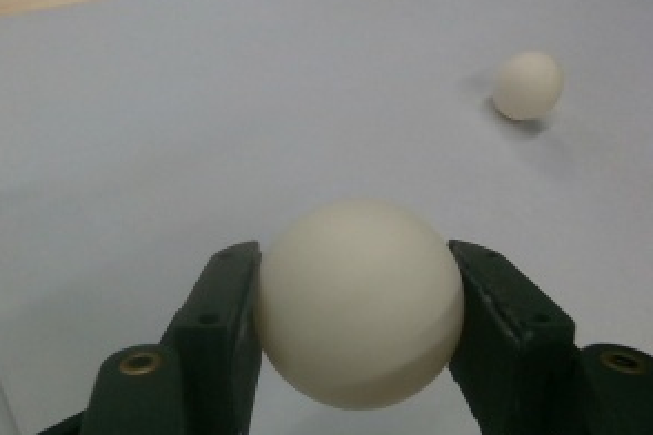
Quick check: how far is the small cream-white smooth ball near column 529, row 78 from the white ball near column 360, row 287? Close to 26.1 centimetres.
